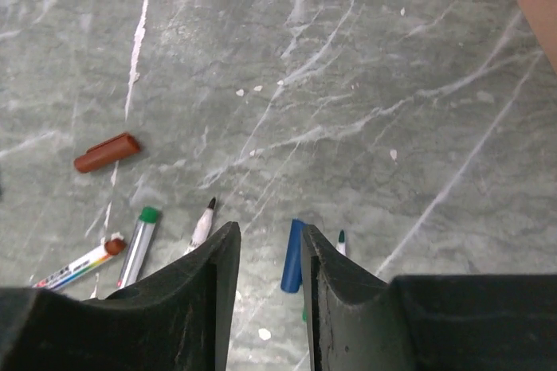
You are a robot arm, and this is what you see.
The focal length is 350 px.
Operator: Sweeping the blue cap located at (292, 255) farther from the brown cap located at (106, 153): fingers go on which side of the blue cap located at (292, 255), left or right, in the camera view?
Robot: left
Operator: The brown cap located at (106, 153) should sit in the middle of the final image. Trimming is not allowed, only adding canvas: which side, right or left?
Robot: left
Operator: Rotate this image 180 degrees: would the blue cap located at (292, 255) then appear higher than the brown cap located at (106, 153)?
Robot: yes
